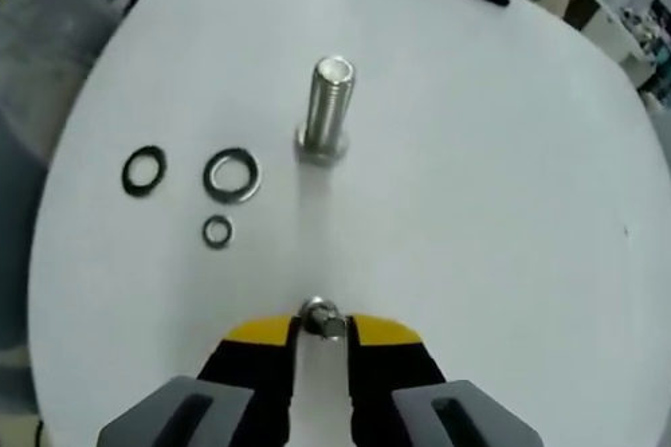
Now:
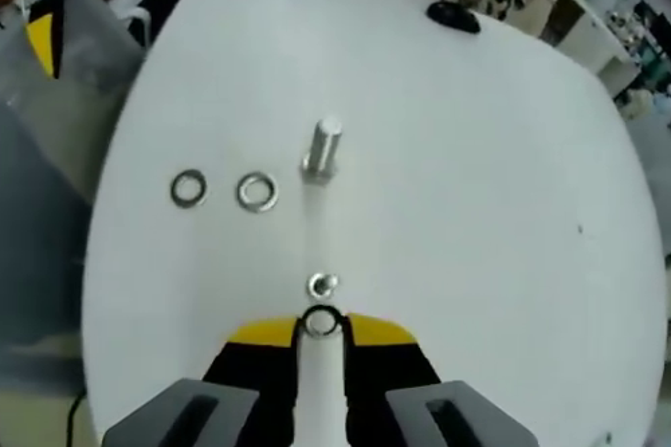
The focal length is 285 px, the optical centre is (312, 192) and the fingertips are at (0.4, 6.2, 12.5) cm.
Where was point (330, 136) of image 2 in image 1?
[336, 85]
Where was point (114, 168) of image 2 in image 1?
[71, 144]
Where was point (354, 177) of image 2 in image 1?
[361, 160]
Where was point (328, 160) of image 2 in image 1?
[332, 130]
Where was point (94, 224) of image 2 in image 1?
[43, 210]
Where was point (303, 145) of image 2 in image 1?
[300, 115]
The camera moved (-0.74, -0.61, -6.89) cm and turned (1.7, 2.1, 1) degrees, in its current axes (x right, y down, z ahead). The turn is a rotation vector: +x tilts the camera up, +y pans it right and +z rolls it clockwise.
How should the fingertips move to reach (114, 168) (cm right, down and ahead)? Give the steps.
Match in image 1: (71, 144)
Lens distortion: too large to triangulate
Depth ~ 22.9 cm
Right of the camera ~ -19.3 cm
Down from the camera ~ -2.3 cm
Offset = (right, down, depth) - fingertips = (-19.3, -2.3, 22.9) - (0.4, 6.2, 12.5) = (-19.7, -8.5, 10.4) cm
Between the fingers? no
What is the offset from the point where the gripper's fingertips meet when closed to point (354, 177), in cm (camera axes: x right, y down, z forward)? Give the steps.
Match in image 1: (361, 160)
Lens distortion: small
Corrected for the turn = (361, 160) rotated by (-1.7, -2.1, -1) degrees = (350, 168)
Shift in y = 168 - 177 = -9 px, too small to triangulate
Depth ~ 25.2 cm
Right of the camera = (x - centre x) * depth / focal length = (354 - 312) * 25.2 / 285 = 3.7 cm
Down from the camera = (y - centre y) * depth / focal length = (177 - 192) * 25.2 / 285 = -1.3 cm
Offset = (right, down, depth) - fingertips = (3.7, -1.3, 25.2) - (0.4, 6.2, 12.5) = (3.3, -7.5, 12.7) cm
Between the fingers? no
